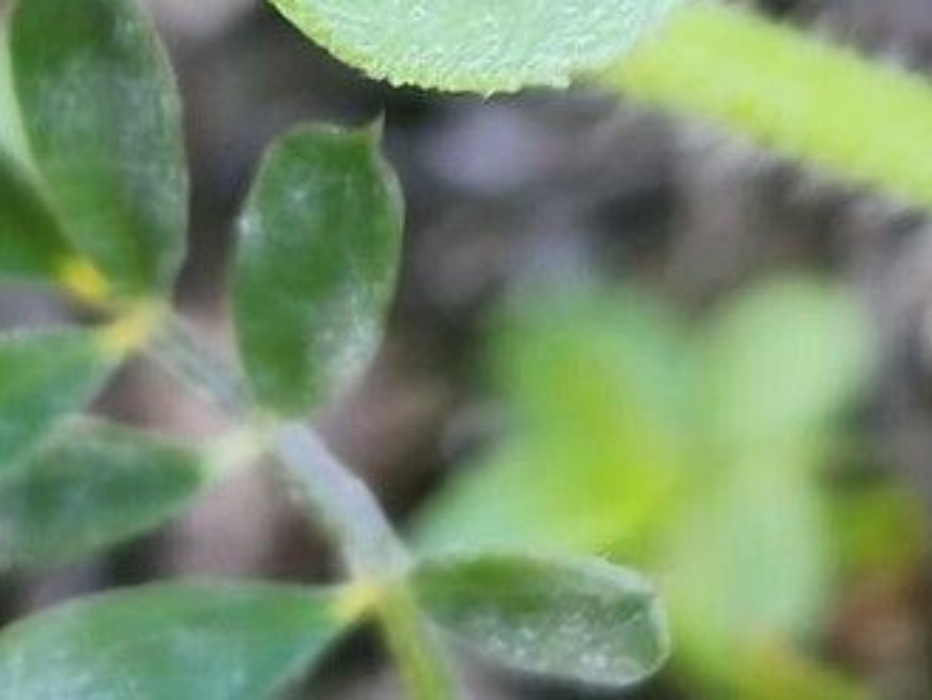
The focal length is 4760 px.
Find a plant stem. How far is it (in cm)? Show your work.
Pixel: (327, 508)
Edges: (177, 318), (457, 692)
Apparent size = sqrt((457 - 177)^2 + (692 - 318)^2) = 467 px
Physical size: about 1.1 cm
Distance = focal length * physical size / apparent size = 4760 * 1.1 / 467 = 11.2 cm
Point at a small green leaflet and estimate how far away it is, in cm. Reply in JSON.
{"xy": [103, 123], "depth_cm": 10.5}
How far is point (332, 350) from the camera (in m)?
0.105
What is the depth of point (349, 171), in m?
0.102
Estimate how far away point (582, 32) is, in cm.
9.3
